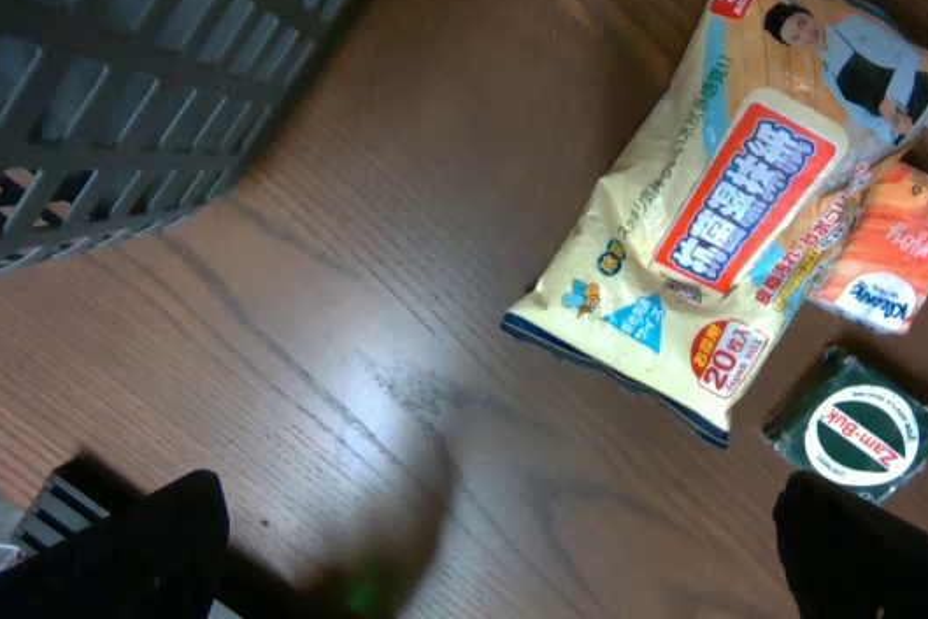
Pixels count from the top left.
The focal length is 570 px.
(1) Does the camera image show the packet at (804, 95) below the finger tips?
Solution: No
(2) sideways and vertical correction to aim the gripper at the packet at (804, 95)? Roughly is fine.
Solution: Right by 132 mm, up by 46 mm
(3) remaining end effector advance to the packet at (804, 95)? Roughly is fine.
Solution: 185 mm
